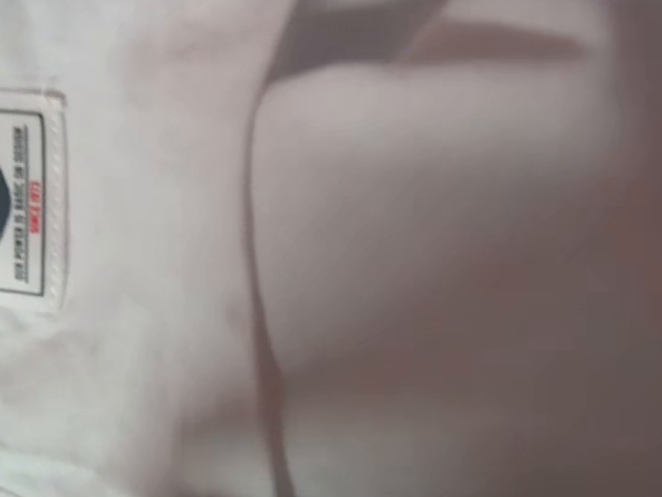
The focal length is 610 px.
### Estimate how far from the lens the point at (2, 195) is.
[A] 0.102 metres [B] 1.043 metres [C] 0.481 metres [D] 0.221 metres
[A]

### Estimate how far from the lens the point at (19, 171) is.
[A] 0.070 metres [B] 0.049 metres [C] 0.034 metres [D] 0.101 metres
[D]

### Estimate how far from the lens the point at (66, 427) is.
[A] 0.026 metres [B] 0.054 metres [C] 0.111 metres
[C]

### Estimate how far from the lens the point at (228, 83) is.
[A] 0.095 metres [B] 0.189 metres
[A]

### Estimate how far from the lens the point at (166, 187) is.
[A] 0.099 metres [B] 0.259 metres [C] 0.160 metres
[A]

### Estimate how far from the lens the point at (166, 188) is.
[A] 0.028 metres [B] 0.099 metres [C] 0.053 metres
[B]

